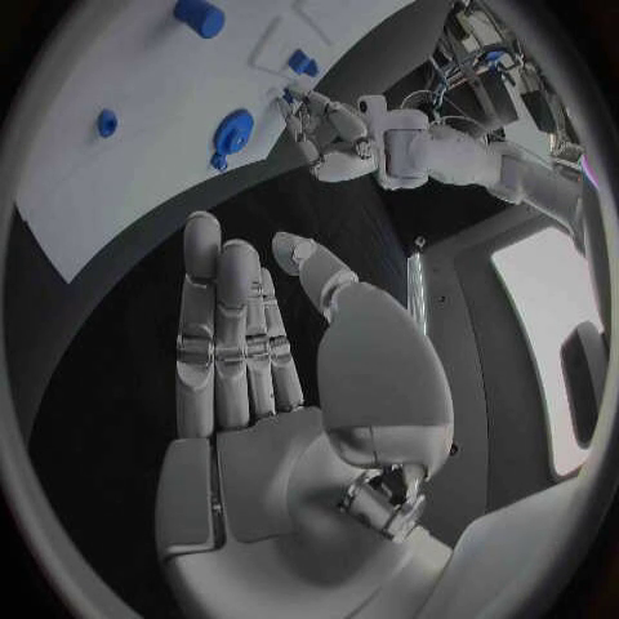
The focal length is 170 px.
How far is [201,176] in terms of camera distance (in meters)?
0.21

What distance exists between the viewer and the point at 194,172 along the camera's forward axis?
0.18m

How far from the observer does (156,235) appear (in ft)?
0.74

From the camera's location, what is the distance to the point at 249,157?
28.0 centimetres

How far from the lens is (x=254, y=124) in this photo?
0.20m

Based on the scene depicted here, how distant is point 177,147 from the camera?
0.13m

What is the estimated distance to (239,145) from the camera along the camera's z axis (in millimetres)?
190

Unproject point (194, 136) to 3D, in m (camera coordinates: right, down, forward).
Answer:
(-0.127, -0.160, 0.135)

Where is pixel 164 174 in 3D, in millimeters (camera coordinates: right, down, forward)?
(-168, -129, 142)

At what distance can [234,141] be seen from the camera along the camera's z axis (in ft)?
0.58

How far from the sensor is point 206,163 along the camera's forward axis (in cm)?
19.4
